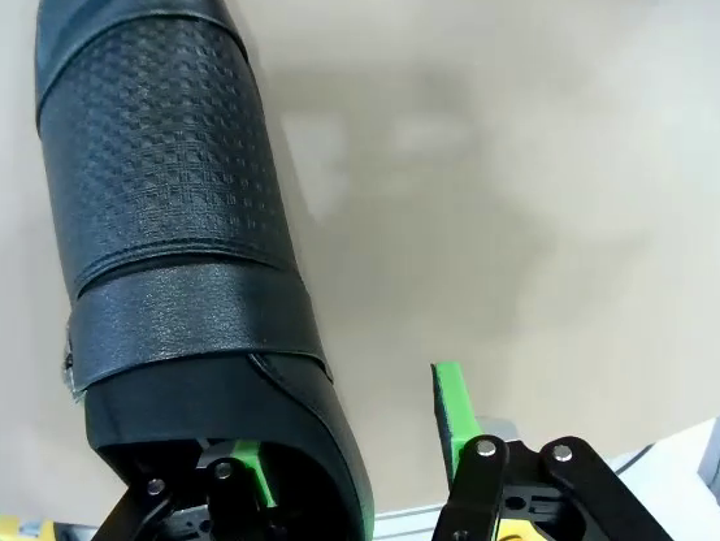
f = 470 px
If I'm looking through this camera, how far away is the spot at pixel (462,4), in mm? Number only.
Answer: 166
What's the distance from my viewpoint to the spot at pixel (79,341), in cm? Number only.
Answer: 11
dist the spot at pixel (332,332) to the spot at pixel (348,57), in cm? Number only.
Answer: 11
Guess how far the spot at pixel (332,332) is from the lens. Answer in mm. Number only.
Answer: 204
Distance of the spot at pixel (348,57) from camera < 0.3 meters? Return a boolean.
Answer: true
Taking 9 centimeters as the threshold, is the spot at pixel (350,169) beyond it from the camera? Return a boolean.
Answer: true
